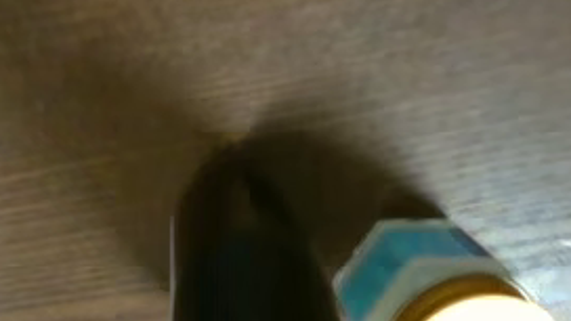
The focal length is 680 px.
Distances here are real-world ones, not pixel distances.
Operator: Compute the norm of the vector from the spot at column 55, row 116 to the spot at column 70, row 275.
Robot: That's roughly 4.4 cm.
Operator: the depth at the spot at column 189, row 68?
Robot: Depth: 17.4 cm.
Operator: Which is farther out, the spot at column 242, row 277 or the spot at column 143, row 84?
Robot: The spot at column 143, row 84 is the farther one.
Operator: Camera-to-spot at column 446, row 40 range?
Robot: 18.3 cm, roughly.
Operator: Next, the distance between the spot at column 276, row 185 and the spot at column 446, row 40.
Robot: Looks like 5.8 cm.
Operator: i need the depth for the spot at column 70, row 275
Robot: Depth: 18.3 cm.
Operator: How far does the camera sit from the spot at column 276, row 185?
Robot: Roughly 18.3 cm from the viewpoint.
